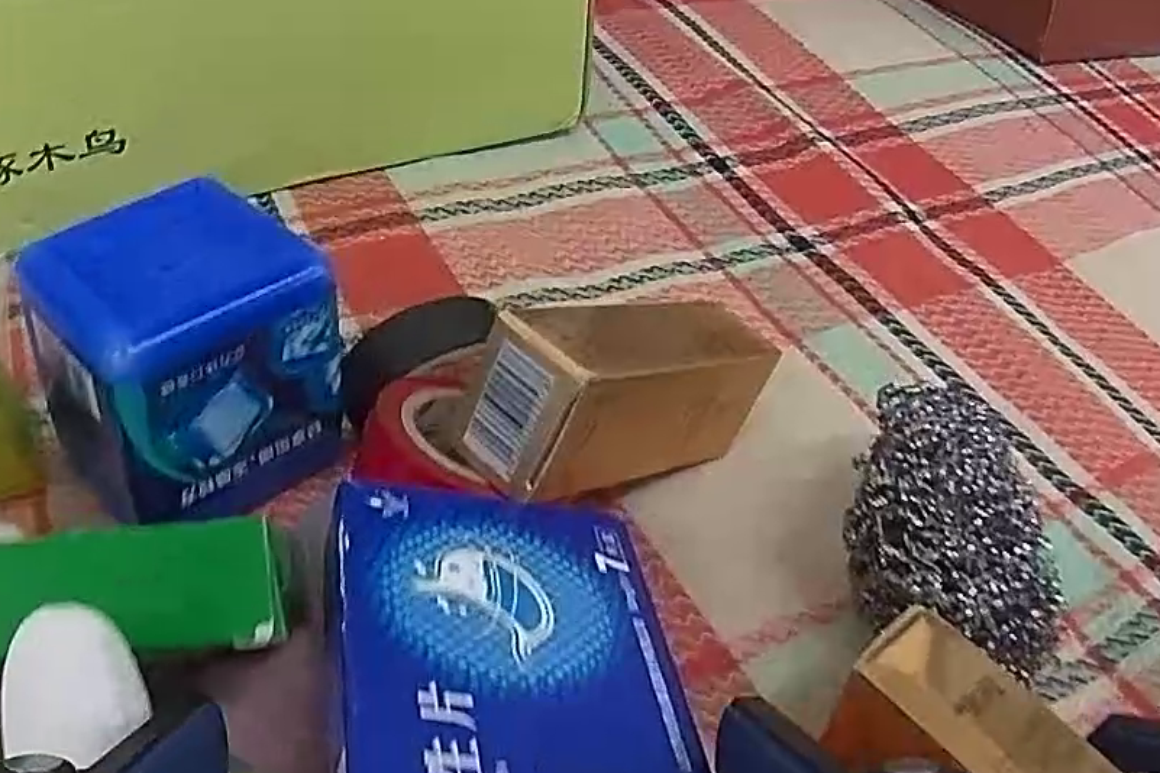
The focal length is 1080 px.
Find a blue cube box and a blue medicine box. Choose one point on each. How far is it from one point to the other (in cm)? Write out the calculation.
Blue cube box: at (183, 345), depth ~ 19.8 cm
Blue medicine box: at (530, 750), depth ~ 14.1 cm
Gap in the image plane ~ 8.7 cm
Depth gap = 19.8 - 14.1 = 5.7 cm
Distance = sqrt(gap in the image plane**2 + depth gap**2) = sqrt(8.7**2 + 5.7**2) = 10.4 cm
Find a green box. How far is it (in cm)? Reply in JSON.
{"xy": [96, 591], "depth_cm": 15.6}
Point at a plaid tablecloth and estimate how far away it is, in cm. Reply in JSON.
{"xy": [1139, 287], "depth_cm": 31.9}
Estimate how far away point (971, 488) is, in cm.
19.9
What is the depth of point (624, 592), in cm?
17.5
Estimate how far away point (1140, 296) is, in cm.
31.5
